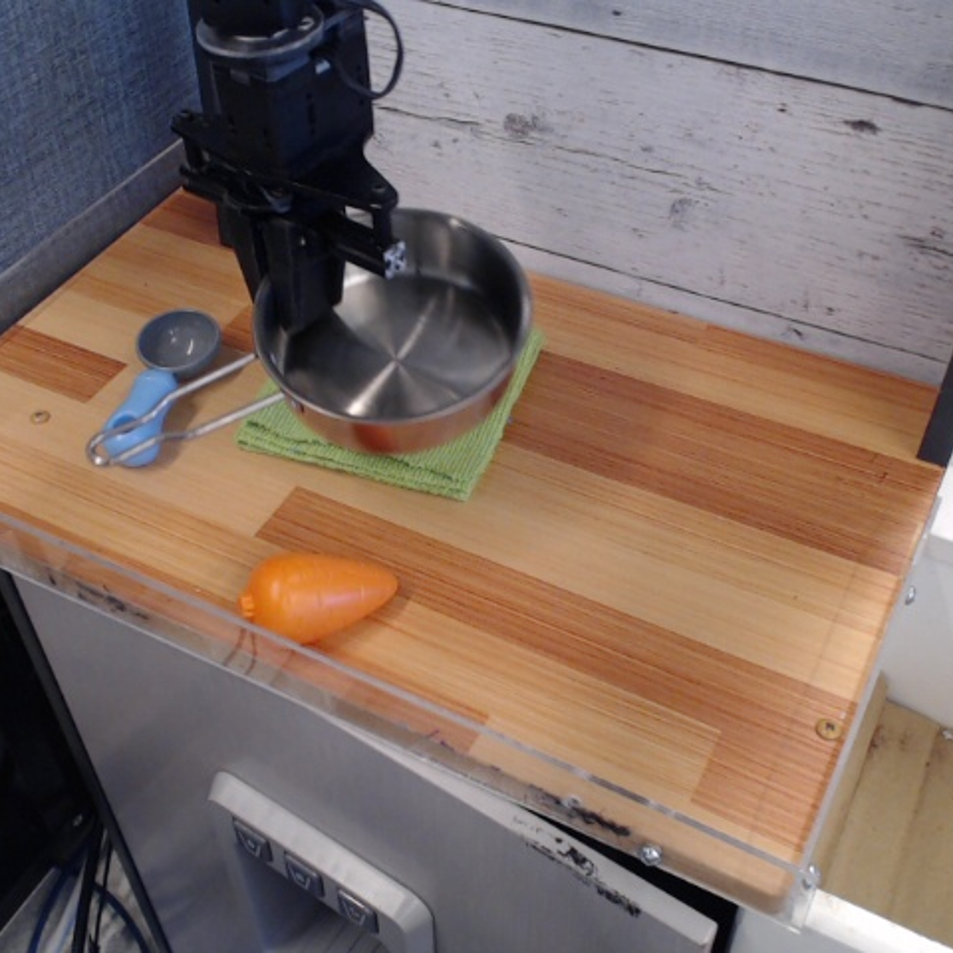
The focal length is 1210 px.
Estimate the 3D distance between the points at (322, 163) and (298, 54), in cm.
4.2
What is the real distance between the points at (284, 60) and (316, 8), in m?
0.03
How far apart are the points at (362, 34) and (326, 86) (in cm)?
2.2
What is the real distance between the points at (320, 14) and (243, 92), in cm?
3.6
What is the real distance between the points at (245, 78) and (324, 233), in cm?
5.7
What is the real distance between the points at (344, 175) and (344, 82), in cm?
3.2
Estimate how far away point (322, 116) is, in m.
0.40
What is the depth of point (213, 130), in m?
0.43
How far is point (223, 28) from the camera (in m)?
0.37
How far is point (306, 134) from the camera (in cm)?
39.7
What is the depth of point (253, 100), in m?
0.39
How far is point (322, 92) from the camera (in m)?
0.40
